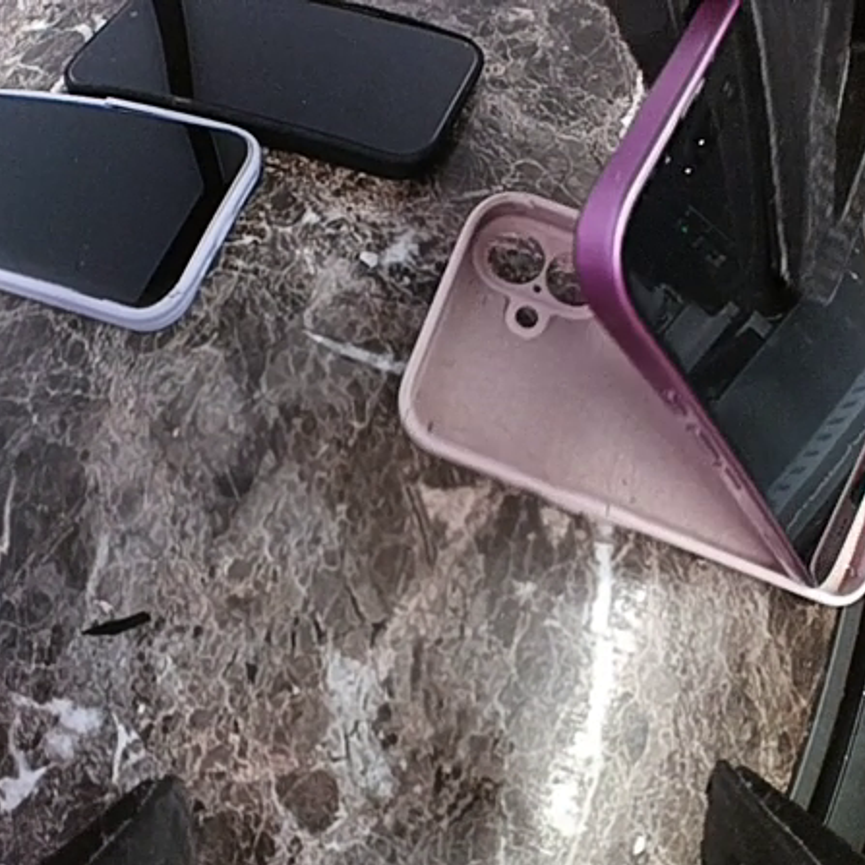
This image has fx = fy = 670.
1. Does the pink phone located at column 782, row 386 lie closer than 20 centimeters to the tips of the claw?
Yes.
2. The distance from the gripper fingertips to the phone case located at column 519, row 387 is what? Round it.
12 centimeters.
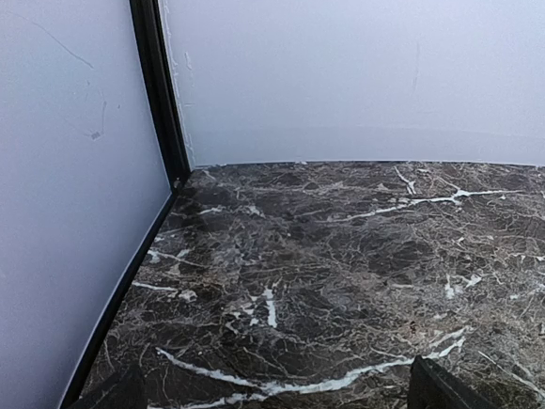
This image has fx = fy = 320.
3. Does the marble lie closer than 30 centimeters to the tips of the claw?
Yes.
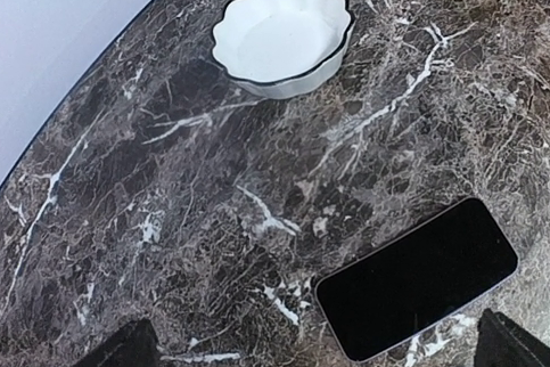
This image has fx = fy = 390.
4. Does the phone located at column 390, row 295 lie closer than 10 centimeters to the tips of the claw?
No.
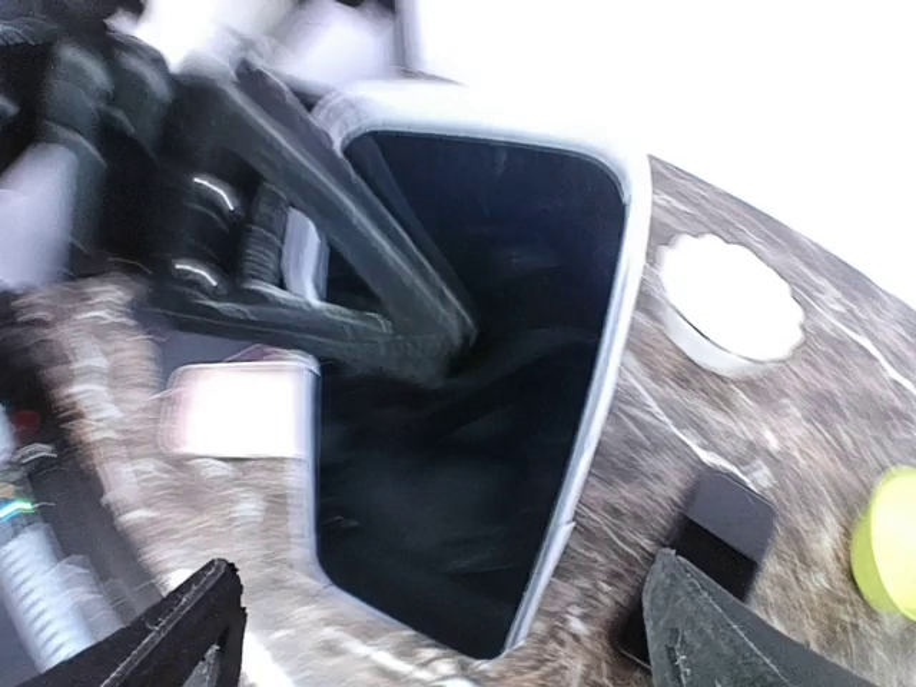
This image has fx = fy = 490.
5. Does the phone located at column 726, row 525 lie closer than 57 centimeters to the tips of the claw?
Yes.
